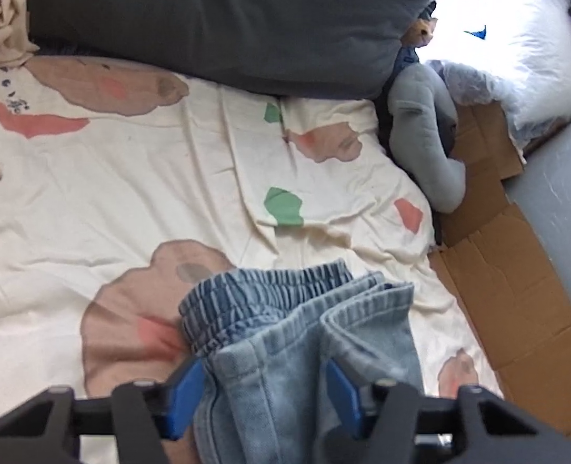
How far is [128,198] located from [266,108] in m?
0.34

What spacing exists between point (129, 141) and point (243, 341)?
244 mm

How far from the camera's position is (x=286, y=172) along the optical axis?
1.597ft

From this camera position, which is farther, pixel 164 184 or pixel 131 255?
pixel 164 184

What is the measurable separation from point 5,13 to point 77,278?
0.25m

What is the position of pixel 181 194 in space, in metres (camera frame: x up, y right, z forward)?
(0.036, -0.097, 0.354)

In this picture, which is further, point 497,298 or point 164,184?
point 497,298

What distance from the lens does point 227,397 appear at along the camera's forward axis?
0.20m

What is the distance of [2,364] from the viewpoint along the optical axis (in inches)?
6.26

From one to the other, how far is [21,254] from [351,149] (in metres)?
0.52

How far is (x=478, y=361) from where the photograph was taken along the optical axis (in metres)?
0.63

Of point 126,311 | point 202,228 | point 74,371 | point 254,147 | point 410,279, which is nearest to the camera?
point 74,371

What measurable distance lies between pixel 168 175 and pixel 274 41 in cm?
28.8

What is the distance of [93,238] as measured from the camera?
0.856ft

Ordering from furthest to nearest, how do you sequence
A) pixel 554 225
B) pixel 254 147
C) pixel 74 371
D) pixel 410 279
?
1. pixel 554 225
2. pixel 410 279
3. pixel 254 147
4. pixel 74 371

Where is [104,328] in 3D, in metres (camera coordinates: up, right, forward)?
(-0.060, -0.115, 0.220)

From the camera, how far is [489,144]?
77.6 centimetres

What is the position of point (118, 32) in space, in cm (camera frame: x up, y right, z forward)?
(24.3, -19.3, 38.4)

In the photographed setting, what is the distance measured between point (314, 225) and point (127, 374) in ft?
0.92

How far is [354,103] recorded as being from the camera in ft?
2.16

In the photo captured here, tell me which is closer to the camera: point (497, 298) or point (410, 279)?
point (410, 279)

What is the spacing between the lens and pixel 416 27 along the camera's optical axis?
68.3 centimetres

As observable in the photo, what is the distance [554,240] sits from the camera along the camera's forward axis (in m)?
0.72
